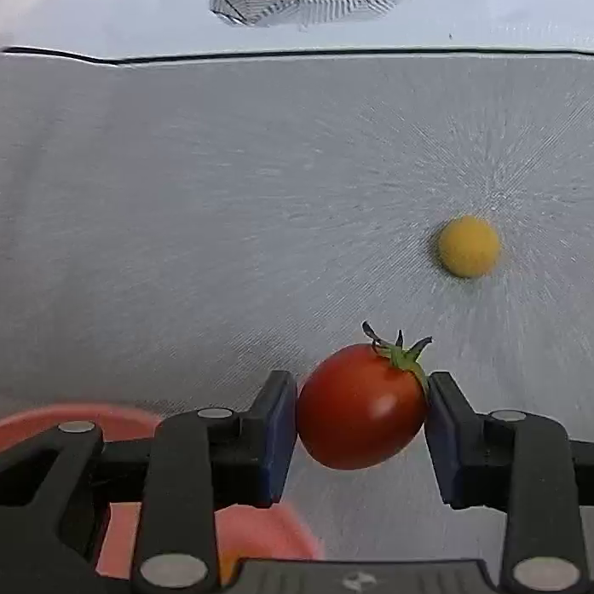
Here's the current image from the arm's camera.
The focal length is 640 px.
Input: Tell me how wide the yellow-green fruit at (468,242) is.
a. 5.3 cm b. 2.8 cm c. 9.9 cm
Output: b
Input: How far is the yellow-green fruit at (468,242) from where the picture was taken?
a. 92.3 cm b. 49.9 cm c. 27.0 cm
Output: c
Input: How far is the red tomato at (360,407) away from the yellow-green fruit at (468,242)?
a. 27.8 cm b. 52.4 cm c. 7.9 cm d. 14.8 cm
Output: d
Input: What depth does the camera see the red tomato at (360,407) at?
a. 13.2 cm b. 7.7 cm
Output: a
